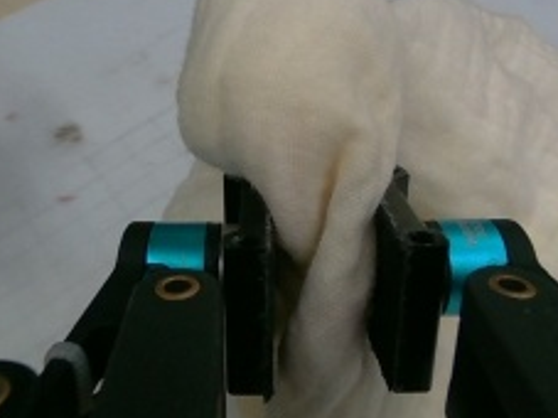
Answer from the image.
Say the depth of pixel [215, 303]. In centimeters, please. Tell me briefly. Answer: The distance from the camera to pixel [215, 303] is 6.6 centimeters.
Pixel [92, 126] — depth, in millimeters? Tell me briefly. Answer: The depth of pixel [92, 126] is 344 millimeters.
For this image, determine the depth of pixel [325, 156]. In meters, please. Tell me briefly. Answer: The z-distance from the camera to pixel [325, 156] is 0.085 meters.
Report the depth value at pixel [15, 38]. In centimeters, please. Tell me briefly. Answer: The z-distance from the camera to pixel [15, 38] is 42.0 centimeters.
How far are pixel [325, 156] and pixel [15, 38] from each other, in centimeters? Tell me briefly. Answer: The distance of pixel [325, 156] from pixel [15, 38] is about 42.3 centimeters.
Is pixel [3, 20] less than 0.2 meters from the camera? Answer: no
